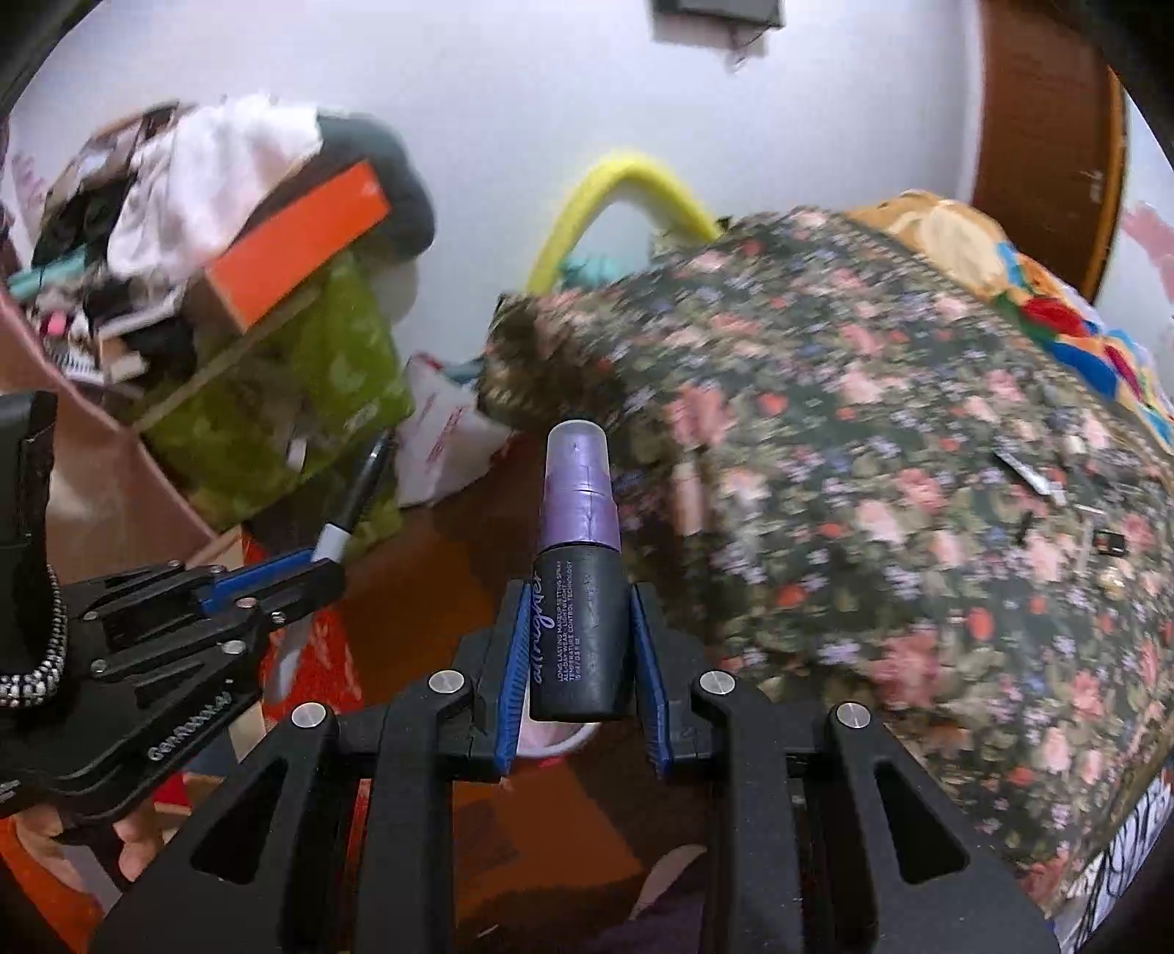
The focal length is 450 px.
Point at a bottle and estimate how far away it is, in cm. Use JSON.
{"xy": [581, 624], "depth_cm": 9.8}
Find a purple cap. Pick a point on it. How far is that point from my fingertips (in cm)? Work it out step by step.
Where the fingertips would meet: at (576, 610), depth ≈ 12.9 cm
Purple cap: at (580, 508), depth ≈ 11.7 cm
Ahead = object depth − fingertip depth = 11.7 − 12.9 = -1.2 cm
Right of the fingertips ≈ 0.1 cm
Down from the fingertips ≈ -3.1 cm
Distance = √(ahead² + right² + down²) = √((-1.2)² + 0.1² + (-3.1)²) = 3.3 cm
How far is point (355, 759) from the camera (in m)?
0.06
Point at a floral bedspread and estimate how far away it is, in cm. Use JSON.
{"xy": [918, 478], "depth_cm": 31.8}
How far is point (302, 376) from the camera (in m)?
0.55
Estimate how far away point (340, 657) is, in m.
0.72
